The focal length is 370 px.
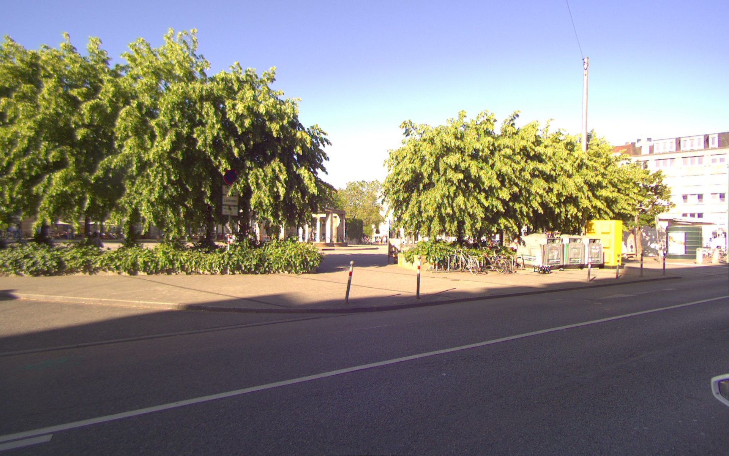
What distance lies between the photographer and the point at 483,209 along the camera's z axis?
17173 mm

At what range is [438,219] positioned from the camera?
16.3 m

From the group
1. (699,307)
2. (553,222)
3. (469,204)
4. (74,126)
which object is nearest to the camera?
(699,307)

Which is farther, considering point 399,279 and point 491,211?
point 491,211

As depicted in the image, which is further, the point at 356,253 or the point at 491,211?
the point at 356,253

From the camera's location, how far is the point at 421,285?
1124 cm

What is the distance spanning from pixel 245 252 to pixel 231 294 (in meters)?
4.61

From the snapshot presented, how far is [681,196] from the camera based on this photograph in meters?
65.7

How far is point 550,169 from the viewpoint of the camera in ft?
58.1

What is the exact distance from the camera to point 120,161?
12601mm

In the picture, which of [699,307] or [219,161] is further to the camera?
[219,161]

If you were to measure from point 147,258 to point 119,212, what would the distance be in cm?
172

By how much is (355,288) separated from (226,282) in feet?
12.5

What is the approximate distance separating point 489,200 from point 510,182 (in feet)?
4.35

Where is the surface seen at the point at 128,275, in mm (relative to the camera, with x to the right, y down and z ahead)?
(-7505, 1352, 11732)

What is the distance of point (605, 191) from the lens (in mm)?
19388

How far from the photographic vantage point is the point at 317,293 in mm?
9579

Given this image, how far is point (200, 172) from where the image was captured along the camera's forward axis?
12.6m

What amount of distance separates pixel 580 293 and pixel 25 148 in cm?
1682

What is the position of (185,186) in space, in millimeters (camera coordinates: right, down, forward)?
(-6343, -1483, 13003)

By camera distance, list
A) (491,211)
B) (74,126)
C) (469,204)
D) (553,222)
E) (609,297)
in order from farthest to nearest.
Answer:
(553,222), (491,211), (469,204), (74,126), (609,297)

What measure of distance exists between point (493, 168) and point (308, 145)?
8.22 metres

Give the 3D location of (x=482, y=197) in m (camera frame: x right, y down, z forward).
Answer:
(5.04, -1.42, 16.36)
